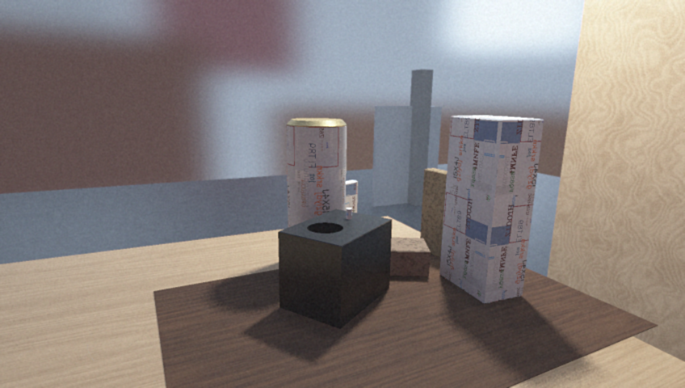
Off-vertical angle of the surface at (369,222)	90°
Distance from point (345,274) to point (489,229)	0.115 m
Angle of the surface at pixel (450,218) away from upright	0°
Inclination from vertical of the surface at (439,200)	0°
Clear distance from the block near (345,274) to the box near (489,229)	0.055 m
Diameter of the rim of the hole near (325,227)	0.027 m
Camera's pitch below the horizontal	13°
